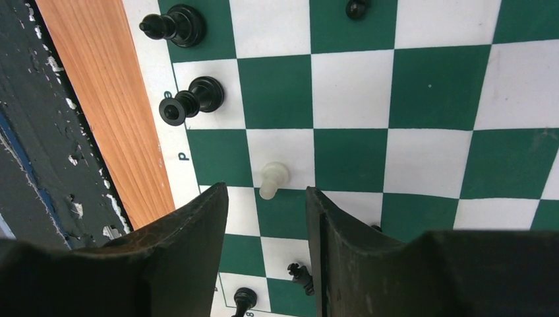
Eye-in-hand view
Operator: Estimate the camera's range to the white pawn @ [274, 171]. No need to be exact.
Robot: ~16cm
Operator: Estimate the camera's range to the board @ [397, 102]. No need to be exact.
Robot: ~13cm
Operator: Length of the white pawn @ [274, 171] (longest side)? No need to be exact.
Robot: ~2cm
